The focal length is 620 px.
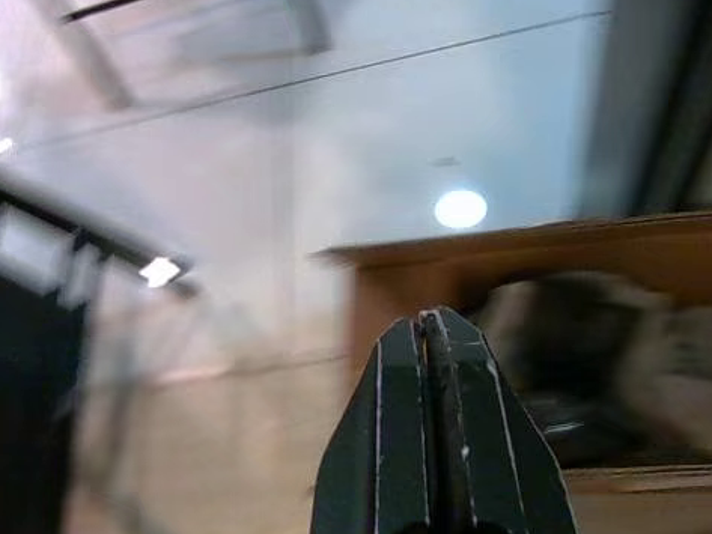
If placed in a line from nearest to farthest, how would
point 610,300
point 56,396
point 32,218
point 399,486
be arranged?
1. point 399,486
2. point 610,300
3. point 32,218
4. point 56,396

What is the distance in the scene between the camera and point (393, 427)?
0.072 metres

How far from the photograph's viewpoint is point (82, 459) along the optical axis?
2.765 ft

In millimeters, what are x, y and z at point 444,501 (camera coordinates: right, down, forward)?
(10, 27, 68)

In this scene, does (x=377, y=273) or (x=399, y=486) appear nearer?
(x=399, y=486)

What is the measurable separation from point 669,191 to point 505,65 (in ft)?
1.689

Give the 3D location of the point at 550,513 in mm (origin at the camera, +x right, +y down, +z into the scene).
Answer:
(21, 27, 65)

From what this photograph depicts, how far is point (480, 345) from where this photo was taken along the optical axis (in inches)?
3.28

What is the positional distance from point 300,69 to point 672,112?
2.339 feet

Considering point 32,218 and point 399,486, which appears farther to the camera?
point 32,218

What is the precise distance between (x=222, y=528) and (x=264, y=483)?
75 millimetres

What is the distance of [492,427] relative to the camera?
0.234 feet

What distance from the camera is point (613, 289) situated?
0.484 meters

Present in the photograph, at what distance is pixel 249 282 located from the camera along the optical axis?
2.908 feet

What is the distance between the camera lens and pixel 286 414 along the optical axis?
803 mm

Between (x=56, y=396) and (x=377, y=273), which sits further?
(x=56, y=396)

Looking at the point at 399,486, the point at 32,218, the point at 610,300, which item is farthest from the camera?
the point at 32,218

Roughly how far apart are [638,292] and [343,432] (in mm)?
480

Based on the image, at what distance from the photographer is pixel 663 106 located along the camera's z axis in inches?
16.31

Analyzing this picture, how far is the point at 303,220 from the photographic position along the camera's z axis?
0.903 meters

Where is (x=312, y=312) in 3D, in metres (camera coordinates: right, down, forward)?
(-0.060, 0.062, 0.847)

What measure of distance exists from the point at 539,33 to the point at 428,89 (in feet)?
0.618
